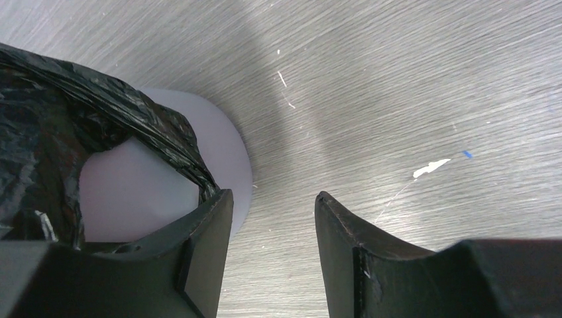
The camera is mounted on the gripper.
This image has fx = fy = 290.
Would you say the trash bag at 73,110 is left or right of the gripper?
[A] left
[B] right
A
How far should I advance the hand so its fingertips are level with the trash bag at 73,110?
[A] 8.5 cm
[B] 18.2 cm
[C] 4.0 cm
C
